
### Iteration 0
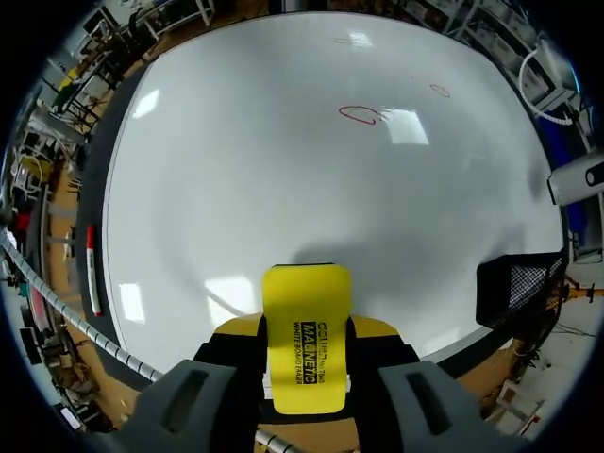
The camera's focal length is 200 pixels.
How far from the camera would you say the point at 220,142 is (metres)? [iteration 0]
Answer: 0.172

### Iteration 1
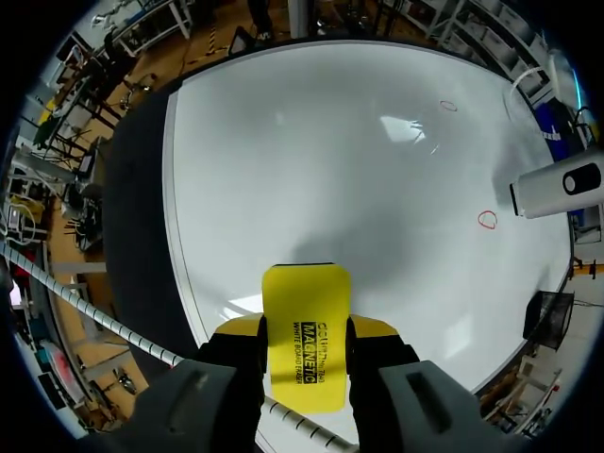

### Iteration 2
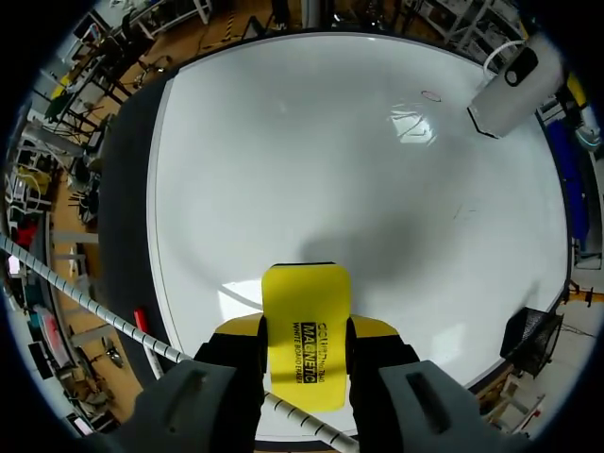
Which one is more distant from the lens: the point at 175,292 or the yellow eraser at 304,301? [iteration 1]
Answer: point at 175,292
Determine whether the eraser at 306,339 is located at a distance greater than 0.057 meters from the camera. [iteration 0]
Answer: yes
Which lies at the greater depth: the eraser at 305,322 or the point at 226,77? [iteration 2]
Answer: point at 226,77
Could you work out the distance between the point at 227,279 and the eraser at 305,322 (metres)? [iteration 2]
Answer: 0.108
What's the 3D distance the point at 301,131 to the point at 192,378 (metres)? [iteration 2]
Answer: 0.204
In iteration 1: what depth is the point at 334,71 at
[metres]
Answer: 0.190
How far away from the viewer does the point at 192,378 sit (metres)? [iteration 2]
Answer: 0.041
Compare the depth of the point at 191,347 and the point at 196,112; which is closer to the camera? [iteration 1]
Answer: point at 191,347
